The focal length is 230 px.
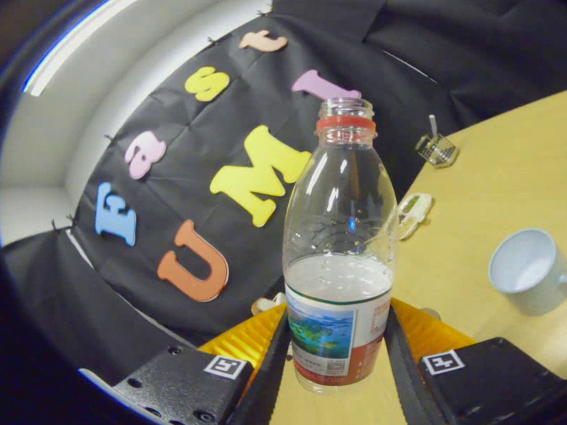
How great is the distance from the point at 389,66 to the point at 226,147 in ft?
2.771

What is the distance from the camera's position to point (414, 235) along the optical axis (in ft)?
1.858

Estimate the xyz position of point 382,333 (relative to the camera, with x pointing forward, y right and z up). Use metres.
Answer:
(0.104, 0.051, -0.078)

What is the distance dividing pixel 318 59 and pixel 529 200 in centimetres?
103.4

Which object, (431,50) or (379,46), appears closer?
(431,50)

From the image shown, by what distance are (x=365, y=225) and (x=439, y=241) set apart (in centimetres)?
49.0

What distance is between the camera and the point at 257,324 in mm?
113

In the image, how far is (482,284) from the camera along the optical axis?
0.264m

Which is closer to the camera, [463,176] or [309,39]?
[463,176]

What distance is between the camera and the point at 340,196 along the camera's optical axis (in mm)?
96

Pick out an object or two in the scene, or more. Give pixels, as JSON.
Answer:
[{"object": "clear plastic bottle", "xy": [338, 229]}, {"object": "pale scrap", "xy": [267, 303]}, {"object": "wooden table", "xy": [547, 167]}, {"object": "white cup", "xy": [529, 270]}]

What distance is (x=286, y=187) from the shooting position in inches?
32.61

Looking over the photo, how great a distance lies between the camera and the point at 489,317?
207 millimetres

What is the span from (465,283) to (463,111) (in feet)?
3.178

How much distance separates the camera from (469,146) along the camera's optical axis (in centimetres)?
57.7

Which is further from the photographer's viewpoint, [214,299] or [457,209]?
[214,299]

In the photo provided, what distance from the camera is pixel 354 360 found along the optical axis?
0.095 m

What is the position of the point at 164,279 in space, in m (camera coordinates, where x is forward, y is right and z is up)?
(0.862, -0.521, -0.319)
